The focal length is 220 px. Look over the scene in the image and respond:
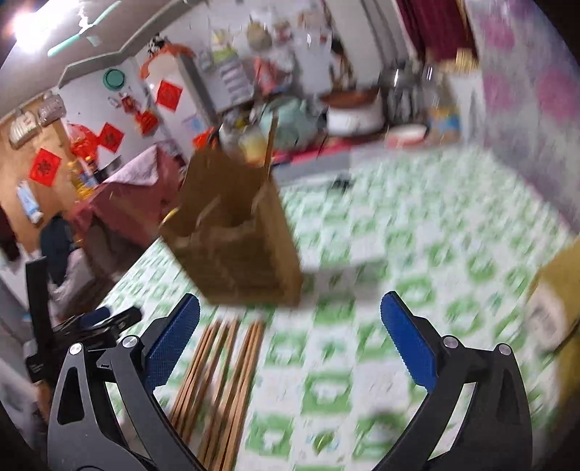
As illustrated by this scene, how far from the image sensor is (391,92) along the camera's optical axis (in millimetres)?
622

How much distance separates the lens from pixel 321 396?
155 millimetres

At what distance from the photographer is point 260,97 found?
179.1 centimetres

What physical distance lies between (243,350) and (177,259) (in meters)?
0.139

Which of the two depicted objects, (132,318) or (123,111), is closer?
(132,318)

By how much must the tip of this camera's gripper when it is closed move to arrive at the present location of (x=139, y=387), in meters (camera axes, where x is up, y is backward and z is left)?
(-0.009, 0.088, 0.045)

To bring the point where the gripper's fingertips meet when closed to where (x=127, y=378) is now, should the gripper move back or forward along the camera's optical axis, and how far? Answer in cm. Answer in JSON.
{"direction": "back", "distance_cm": 8.6}

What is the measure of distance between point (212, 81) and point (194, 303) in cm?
274.6

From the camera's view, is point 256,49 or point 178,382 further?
point 256,49

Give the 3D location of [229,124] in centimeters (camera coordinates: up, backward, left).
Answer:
(53.4, -98.8, 30.4)

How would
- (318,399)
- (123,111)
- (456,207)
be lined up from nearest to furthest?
(318,399) → (456,207) → (123,111)

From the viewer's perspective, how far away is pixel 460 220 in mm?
263

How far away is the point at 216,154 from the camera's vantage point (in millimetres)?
232

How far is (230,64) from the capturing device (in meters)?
1.606

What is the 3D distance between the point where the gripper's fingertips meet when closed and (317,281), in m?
0.155

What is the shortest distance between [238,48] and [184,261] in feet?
8.197

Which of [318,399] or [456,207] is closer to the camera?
[318,399]

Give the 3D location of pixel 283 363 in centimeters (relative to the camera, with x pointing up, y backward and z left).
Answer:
(-13.2, -19.7, 0.7)

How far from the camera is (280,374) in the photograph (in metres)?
0.187

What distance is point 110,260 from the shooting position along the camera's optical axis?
1.679 meters

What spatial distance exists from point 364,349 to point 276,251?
0.129 meters

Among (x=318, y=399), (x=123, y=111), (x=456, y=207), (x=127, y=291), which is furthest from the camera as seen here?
(x=123, y=111)

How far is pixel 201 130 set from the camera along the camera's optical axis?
2168 millimetres

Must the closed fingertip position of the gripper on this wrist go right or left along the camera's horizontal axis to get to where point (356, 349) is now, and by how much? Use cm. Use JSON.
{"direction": "right", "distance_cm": 6.2}

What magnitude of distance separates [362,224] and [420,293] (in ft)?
0.529

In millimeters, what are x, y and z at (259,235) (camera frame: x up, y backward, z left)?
(-3, -208, 29)

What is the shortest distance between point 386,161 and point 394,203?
20.8 cm
